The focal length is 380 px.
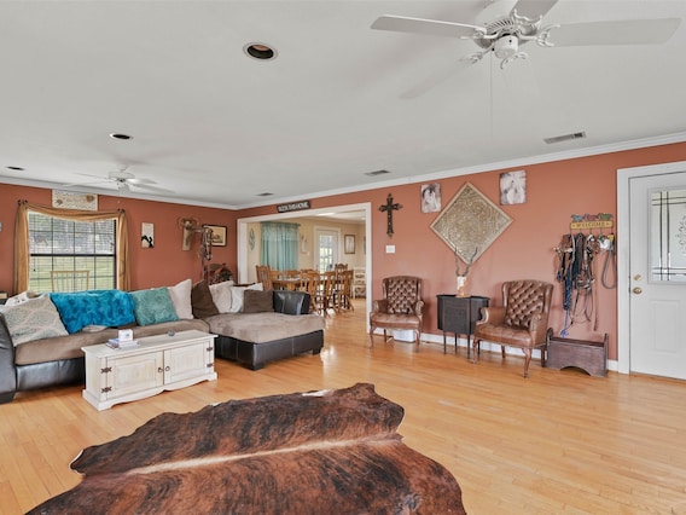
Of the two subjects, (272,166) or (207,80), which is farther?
(272,166)

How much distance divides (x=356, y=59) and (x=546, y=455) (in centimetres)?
267

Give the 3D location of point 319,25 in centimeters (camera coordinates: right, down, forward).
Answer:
(-12, -120, 196)

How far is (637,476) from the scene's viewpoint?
202 cm

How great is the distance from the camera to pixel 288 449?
1879 millimetres

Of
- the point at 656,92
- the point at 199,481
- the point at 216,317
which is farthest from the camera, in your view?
the point at 216,317

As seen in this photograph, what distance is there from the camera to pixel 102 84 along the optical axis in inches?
104

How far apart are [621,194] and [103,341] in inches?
217

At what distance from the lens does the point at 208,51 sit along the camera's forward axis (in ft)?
7.27

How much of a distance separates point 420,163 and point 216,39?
3233 millimetres

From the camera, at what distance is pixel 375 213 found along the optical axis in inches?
239

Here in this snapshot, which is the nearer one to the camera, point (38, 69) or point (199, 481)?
point (199, 481)

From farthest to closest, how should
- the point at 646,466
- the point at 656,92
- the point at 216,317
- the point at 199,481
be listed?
the point at 216,317 → the point at 656,92 → the point at 646,466 → the point at 199,481

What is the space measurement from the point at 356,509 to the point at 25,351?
3.43 metres

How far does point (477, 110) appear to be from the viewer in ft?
10.1

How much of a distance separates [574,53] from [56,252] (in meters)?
7.35

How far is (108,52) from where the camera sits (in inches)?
88.4

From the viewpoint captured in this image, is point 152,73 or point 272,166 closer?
point 152,73

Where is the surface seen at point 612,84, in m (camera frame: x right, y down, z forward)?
(1.89, -1.21, 2.57)

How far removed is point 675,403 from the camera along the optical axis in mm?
3038

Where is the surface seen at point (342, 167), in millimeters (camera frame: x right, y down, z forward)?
(0, -1202, 5055)

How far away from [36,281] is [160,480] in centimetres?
599

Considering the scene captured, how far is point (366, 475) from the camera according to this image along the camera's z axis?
5.44 feet
